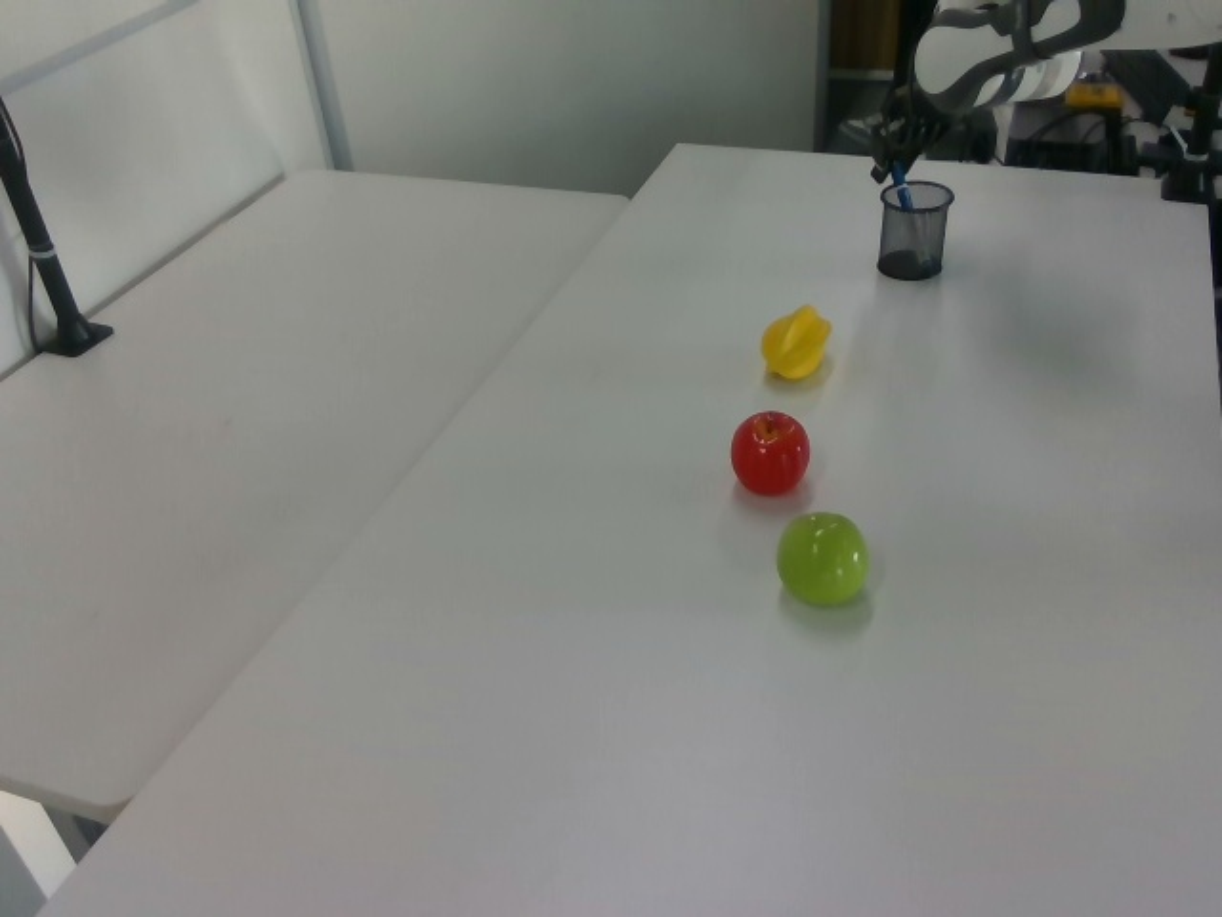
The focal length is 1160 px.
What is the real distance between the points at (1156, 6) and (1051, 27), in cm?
9.3
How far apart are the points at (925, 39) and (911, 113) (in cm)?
19.8
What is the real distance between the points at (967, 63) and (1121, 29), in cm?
16.3
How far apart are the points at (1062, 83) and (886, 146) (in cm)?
23.9
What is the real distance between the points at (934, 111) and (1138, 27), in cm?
36.2
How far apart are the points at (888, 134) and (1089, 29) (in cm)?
37.5
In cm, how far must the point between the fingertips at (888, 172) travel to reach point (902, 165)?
2.2
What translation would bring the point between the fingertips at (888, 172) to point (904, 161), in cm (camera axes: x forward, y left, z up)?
-0.1, -2.0, 1.5
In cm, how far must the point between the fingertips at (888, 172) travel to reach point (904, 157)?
2.7
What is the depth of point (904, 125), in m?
1.408
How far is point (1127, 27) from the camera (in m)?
1.030
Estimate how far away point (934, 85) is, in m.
1.200
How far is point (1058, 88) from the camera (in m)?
1.233
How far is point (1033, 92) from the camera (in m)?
1.224
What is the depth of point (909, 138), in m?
1.433
